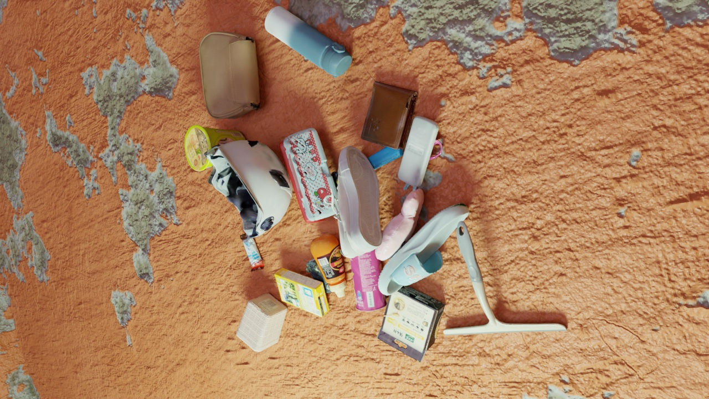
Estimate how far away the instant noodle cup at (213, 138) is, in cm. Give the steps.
Edges: (184, 138), (245, 139)
True size across the view ~ 15.4 cm
Size in the image = sqrt((245 - 184)**2 + (139 - 138)**2) = 61 px
Focal length ~ 510 px
Distance = focal length * true size / size in the image = 510 * 15.4 / 61 = 128.8 cm
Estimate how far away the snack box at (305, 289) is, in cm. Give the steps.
Edges: (275, 281), (327, 302)
True size across the view ~ 13.7 cm
Size in the image = sqrt((327 - 275)**2 + (302 - 281)**2) = 56 px
Distance = focal length * true size / size in the image = 510 * 13.7 / 56 = 124.8 cm
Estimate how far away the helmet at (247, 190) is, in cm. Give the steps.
Edges: (222, 143), (277, 223)
True size across the view ~ 22.5 cm
Size in the image = sqrt((277 - 222)**2 + (223 - 143)**2) = 97 px
Distance = focal length * true size / size in the image = 510 * 22.5 / 97 = 118.3 cm
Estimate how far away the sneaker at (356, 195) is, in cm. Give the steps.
Edges: (352, 146), (359, 256)
True size across the view ~ 22.4 cm
Size in the image = sqrt((359 - 352)**2 + (256 - 146)**2) = 110 px
Distance = focal length * true size / size in the image = 510 * 22.4 / 110 = 103.9 cm
